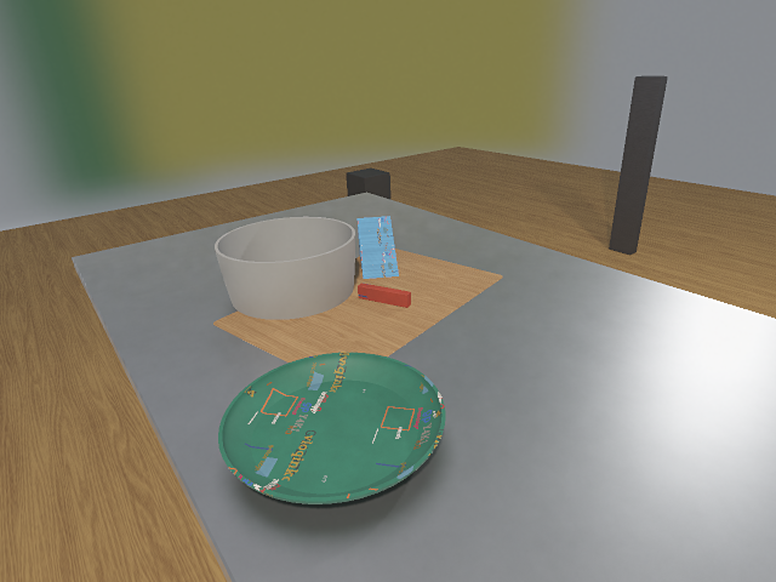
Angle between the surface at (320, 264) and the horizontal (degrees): 86 deg
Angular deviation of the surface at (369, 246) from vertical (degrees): 58 deg
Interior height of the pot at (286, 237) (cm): 9.1 centimeters
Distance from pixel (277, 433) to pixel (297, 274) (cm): 26.0 centimeters
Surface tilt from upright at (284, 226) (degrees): 4 deg
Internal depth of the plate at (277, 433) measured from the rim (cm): 2.1 centimeters
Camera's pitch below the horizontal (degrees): 25 deg
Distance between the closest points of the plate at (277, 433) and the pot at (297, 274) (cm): 14.7 centimeters
